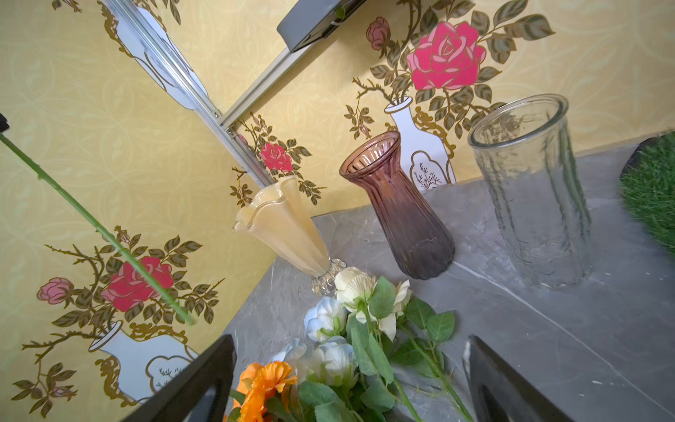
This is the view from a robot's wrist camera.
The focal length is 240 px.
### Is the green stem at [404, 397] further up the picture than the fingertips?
No.

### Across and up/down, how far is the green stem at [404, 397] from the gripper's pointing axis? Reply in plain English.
To line the gripper up with the green stem at [404, 397] in its own frame, it should move 2.8 inches to the right and 9.0 inches down.

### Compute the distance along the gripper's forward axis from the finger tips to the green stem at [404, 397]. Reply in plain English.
Close to 4.0 inches.

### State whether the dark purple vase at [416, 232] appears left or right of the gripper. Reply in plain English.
Right, as far as I can tell.

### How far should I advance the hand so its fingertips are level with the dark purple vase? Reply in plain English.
9.5 inches along the approach axis.

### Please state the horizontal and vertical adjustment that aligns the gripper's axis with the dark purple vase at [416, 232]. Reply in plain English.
Move the gripper 4.1 inches to the right and 3.7 inches down.

